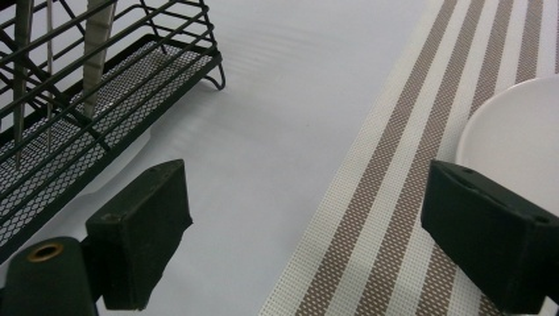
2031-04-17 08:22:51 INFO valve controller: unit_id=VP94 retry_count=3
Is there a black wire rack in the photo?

Yes, there is.

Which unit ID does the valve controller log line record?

VP94

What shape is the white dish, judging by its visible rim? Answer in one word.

Round

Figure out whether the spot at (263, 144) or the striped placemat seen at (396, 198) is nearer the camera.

Closer: the striped placemat seen at (396, 198)

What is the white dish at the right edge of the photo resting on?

The white dish is on a striped placemat.

